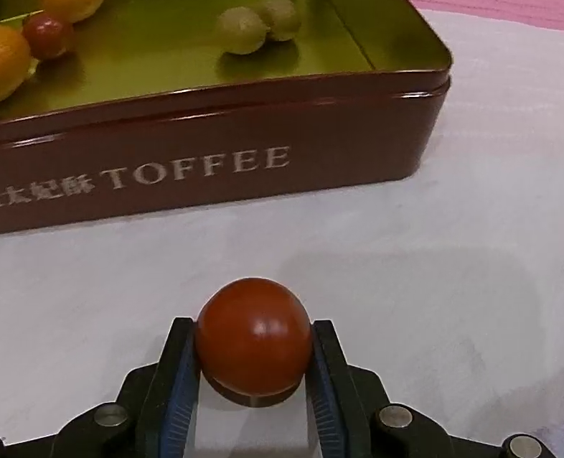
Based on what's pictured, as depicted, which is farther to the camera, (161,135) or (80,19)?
(80,19)

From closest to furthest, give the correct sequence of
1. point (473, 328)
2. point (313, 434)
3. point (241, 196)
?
point (313, 434)
point (473, 328)
point (241, 196)

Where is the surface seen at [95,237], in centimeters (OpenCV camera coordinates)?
(-6.5, 0.3, 14.5)

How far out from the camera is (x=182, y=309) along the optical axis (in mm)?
133

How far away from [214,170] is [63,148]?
49mm

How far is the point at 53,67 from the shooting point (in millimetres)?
199

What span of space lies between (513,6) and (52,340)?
369 millimetres

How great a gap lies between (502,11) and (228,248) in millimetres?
279

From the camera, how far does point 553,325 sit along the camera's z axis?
5.40 inches

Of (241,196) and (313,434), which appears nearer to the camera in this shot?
(313,434)

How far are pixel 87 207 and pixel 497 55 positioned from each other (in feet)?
0.787

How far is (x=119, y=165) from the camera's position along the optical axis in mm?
129

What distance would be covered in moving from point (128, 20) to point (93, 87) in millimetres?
63

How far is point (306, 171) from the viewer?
0.501 ft

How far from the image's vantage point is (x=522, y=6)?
287 millimetres

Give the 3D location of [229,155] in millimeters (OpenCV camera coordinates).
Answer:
(-16, -23, 138)

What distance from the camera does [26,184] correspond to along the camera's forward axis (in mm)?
125

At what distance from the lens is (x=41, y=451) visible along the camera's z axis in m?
0.069

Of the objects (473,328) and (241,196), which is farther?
(241,196)

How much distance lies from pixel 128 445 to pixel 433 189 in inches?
5.55

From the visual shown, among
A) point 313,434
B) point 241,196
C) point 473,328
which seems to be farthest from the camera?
point 241,196

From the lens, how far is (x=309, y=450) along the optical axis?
11.3 centimetres

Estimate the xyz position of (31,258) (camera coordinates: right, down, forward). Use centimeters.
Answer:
(-8.8, 1.1, 13.8)
